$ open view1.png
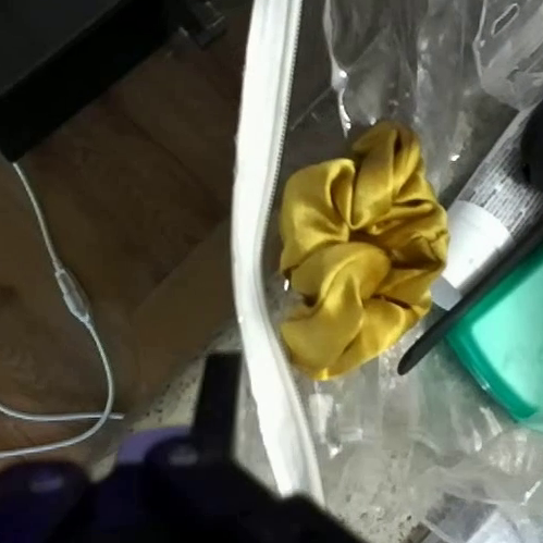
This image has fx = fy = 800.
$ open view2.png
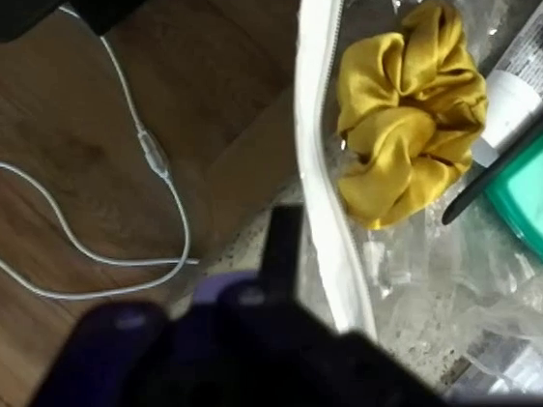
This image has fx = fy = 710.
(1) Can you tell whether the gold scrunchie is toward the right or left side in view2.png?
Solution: Right.
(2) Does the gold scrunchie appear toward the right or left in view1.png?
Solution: Right.
